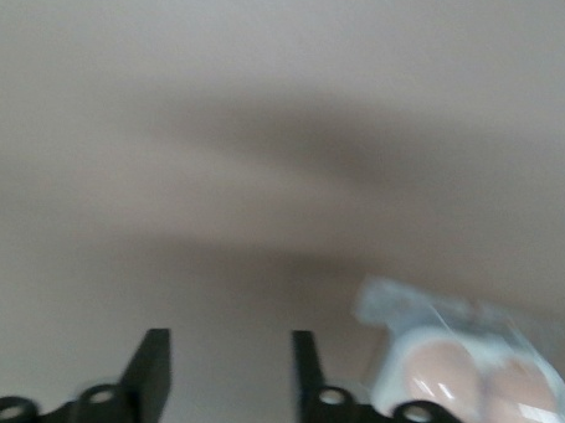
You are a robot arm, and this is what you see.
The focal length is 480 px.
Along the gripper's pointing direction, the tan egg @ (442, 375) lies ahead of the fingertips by 10.7 cm.
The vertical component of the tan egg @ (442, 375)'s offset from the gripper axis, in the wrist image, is 6.3 cm down.
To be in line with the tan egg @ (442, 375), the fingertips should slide 11.6 cm right.
